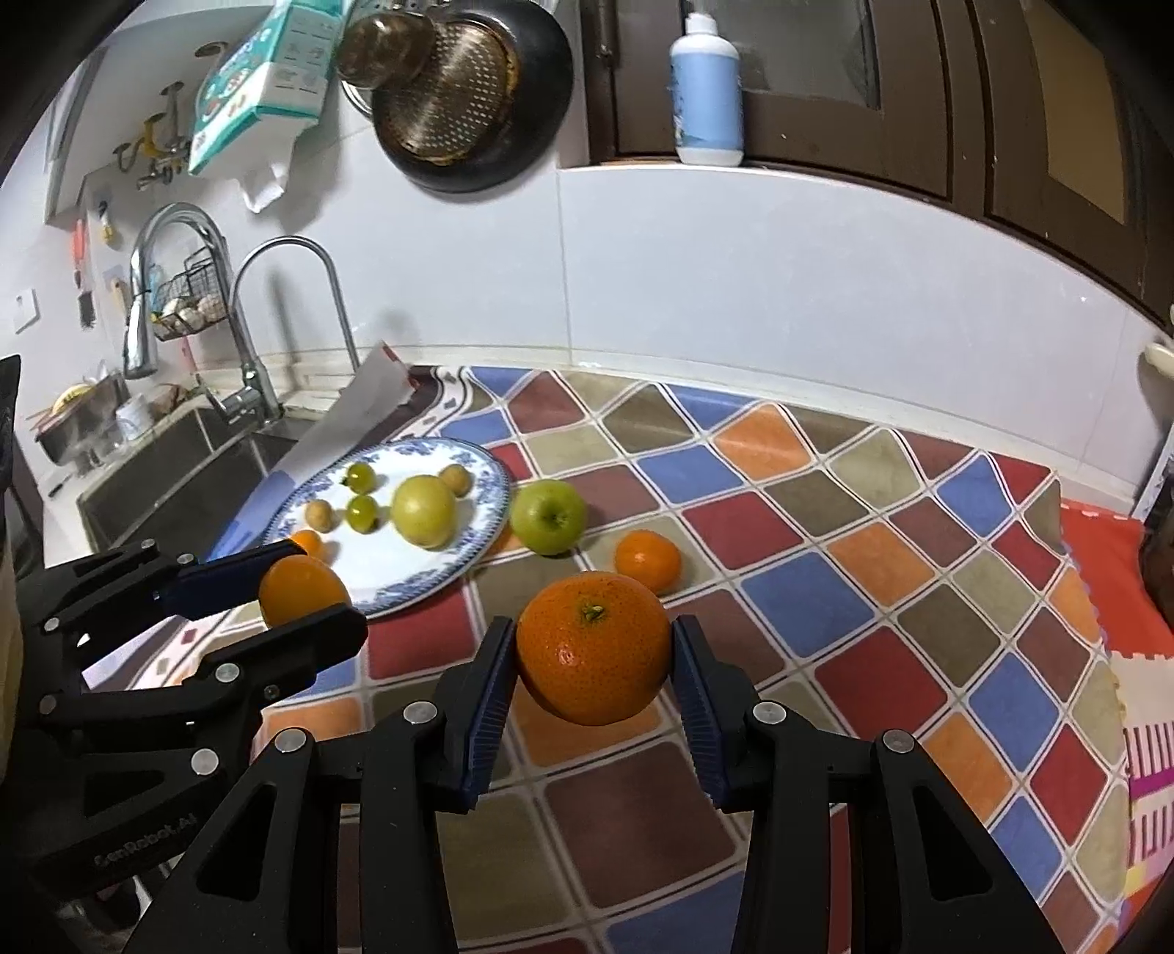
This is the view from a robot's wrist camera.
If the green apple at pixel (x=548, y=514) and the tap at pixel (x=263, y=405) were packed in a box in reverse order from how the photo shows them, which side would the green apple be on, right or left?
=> left
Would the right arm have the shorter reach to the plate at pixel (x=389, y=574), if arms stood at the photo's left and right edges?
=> no
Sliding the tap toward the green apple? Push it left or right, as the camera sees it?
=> right
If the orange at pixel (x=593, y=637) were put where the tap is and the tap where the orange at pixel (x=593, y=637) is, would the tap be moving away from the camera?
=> no
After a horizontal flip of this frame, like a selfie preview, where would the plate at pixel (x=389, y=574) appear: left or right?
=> right
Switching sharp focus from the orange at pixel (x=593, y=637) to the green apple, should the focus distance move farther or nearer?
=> farther
